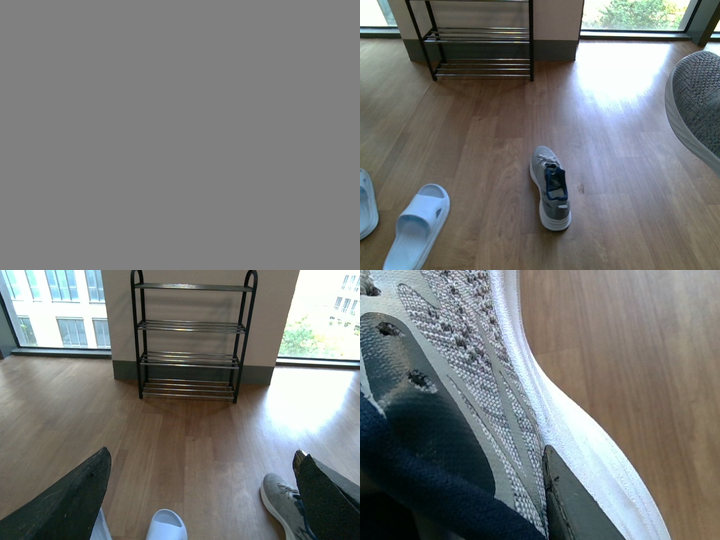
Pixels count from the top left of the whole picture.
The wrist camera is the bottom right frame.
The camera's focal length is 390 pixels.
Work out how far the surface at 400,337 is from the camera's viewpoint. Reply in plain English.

Maybe 6.9 cm.

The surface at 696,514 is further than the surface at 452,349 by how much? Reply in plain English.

About 38.8 cm further away.

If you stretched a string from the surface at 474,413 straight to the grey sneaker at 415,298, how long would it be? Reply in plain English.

It comes to 2.8 cm.

